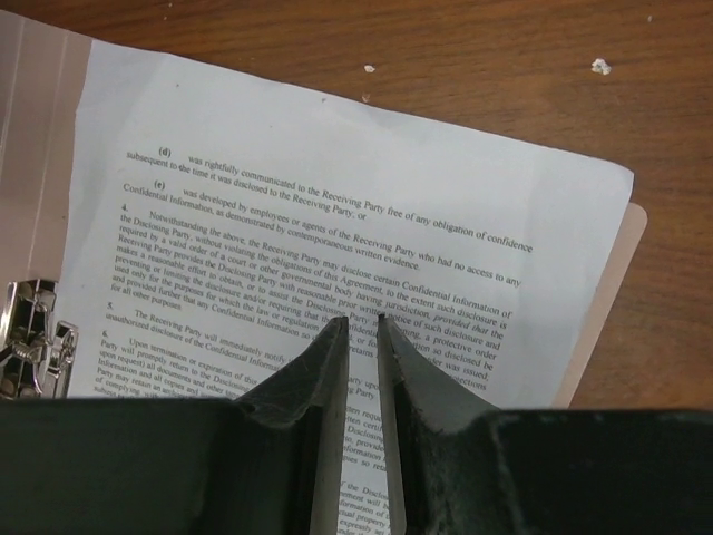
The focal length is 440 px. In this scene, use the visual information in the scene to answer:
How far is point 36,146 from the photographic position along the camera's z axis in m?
0.181

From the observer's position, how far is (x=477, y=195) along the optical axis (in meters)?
0.160

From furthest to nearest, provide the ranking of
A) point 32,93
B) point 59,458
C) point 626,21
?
point 32,93 → point 626,21 → point 59,458

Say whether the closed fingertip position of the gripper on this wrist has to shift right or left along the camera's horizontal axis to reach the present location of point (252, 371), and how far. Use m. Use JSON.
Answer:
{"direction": "left", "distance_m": 0.045}

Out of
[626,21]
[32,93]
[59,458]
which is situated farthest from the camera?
[32,93]

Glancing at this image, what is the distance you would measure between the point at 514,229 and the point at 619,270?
41mm

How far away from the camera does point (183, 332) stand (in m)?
0.183

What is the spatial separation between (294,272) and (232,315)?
3.2 centimetres

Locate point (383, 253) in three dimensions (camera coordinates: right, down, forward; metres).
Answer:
(0.007, -0.008, 0.167)

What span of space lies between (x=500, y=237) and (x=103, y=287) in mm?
164

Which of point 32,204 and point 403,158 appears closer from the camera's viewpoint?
point 403,158

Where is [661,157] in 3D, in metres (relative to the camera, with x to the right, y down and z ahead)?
(0.103, -0.041, 0.151)

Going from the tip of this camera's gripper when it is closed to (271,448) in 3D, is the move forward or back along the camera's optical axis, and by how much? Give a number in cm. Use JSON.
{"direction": "back", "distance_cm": 10.4}

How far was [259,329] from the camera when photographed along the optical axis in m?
0.178

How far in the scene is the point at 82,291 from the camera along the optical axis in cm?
18.6

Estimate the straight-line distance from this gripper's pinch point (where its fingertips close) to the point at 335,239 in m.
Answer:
0.039

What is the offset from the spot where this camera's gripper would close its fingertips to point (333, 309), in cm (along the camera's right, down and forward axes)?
(-1.1, -0.4, 2.3)

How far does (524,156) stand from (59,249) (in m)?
0.193

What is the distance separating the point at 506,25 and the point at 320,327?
129mm

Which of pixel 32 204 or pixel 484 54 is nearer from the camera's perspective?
pixel 484 54

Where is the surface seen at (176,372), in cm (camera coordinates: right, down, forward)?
(-8.0, 4.2, 18.5)

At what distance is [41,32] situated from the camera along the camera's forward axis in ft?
0.574

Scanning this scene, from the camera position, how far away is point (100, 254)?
18.3cm

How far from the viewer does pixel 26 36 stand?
0.176 meters

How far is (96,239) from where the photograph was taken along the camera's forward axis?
0.182m

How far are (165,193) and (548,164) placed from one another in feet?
0.484

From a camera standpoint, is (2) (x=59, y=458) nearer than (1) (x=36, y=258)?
Yes
